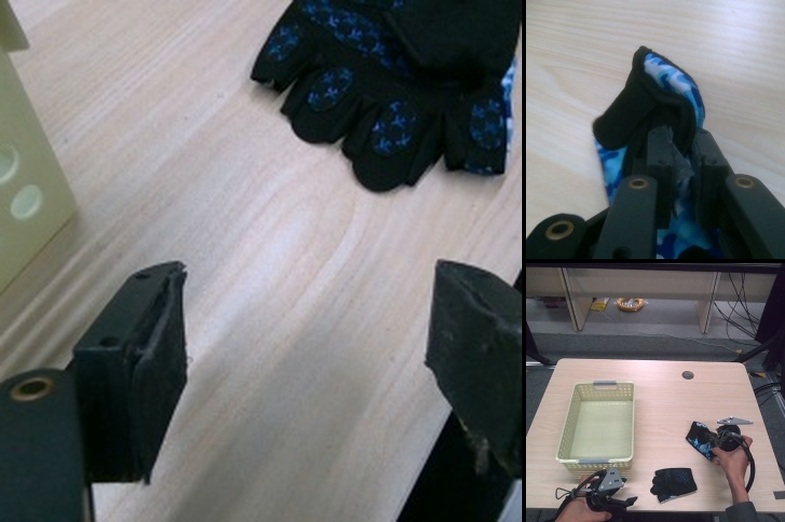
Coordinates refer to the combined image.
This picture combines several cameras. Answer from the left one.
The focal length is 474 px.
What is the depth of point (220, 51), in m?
0.176
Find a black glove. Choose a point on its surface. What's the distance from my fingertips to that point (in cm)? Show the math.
Where the fingertips would meet: at (312, 292), depth ≈ 11.4 cm
Black glove: at (392, 83), depth ≈ 15.9 cm
Forward = object depth - fingertip depth = 15.9 - 11.4 = 4.5 cm
Right of the fingertips ≈ 3.1 cm
Down from the fingertips ≈ -6.8 cm
Distance = sqrt(forward^2 + right^2 + down^2) = sqrt(4.5^2 + 3.1^2 + (-6.8)^2) = 8.7 cm
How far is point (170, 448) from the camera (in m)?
0.114
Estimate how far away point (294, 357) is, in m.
0.126
